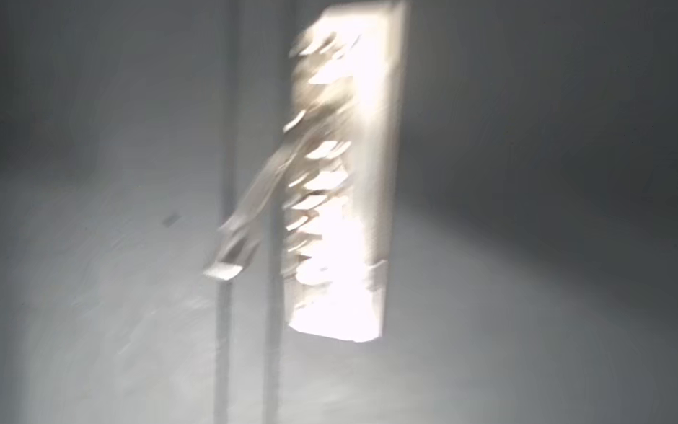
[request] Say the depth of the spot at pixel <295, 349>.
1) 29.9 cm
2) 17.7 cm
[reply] 2
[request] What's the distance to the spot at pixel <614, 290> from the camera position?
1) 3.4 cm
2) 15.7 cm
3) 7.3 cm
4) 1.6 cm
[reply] 2
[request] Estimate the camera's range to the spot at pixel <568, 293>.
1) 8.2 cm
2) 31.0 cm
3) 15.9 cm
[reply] 3
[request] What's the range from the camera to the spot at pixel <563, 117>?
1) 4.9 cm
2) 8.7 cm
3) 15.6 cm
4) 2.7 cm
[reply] 3
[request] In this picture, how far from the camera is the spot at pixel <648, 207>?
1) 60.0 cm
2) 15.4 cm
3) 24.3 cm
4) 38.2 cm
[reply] 2
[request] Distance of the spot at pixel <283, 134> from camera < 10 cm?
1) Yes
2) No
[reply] 2
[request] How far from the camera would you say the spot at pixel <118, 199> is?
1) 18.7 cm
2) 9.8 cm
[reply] 1
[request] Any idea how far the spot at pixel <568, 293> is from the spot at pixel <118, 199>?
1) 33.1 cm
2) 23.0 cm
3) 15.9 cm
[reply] 3
